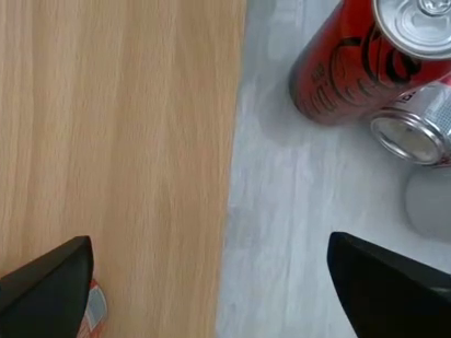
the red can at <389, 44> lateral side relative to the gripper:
right
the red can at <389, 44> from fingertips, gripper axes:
right by 87 mm; up by 63 mm; forward by 79 mm
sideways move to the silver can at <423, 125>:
right by 146 mm
